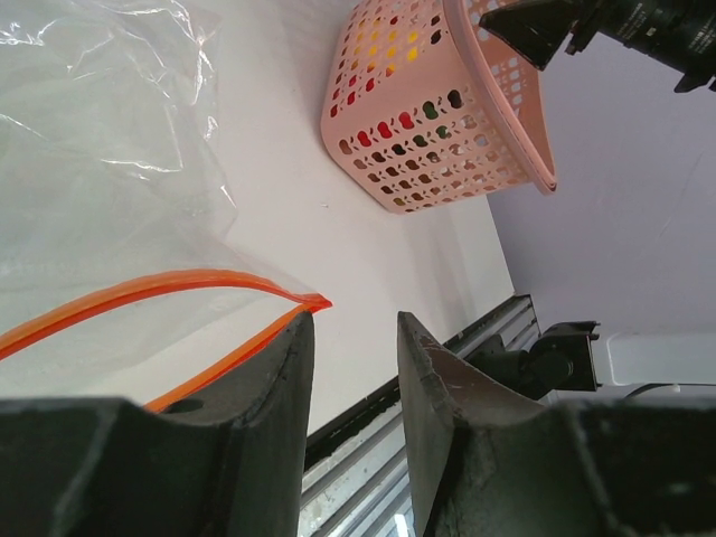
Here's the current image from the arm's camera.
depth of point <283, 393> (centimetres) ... 8.6
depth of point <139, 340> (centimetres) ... 24.4
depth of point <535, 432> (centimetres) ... 4.0
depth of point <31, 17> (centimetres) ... 23.8
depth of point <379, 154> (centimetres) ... 40.1
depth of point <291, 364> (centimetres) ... 9.9
